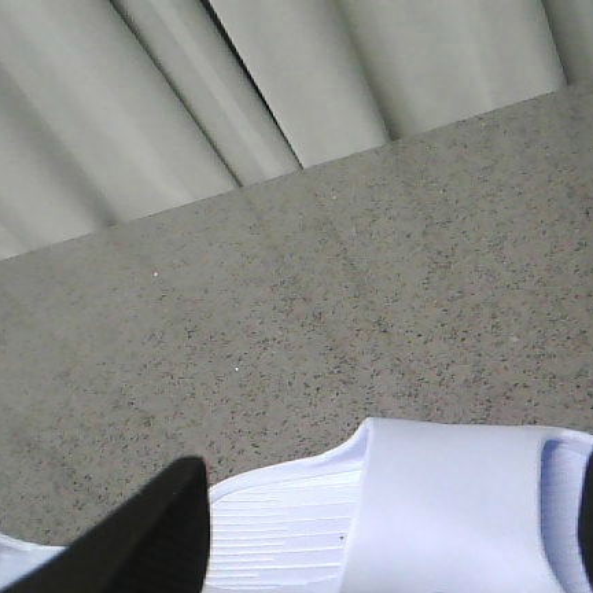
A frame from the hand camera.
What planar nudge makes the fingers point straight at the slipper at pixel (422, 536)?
1.1 centimeters right and 10.4 centimeters down

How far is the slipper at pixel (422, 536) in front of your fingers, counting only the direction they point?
about 12.0 centimeters

